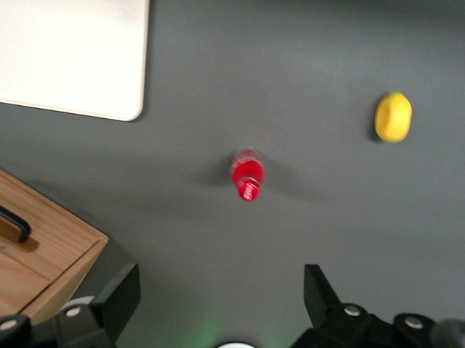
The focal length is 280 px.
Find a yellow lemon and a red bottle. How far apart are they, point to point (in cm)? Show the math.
Yellow lemon: at (393, 117), depth ≈ 47.5 cm
Red bottle: at (248, 172), depth ≈ 40.9 cm
Gap across the image ≈ 26.8 cm
Depth gap = 47.5 - 40.9 = 6.6 cm
Distance = sqrt(gap across the image^2 + depth gap^2) = sqrt(26.8^2 + 6.6^2) = 27.6 cm
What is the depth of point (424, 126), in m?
0.52
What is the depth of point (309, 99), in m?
0.52
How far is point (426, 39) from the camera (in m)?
0.48
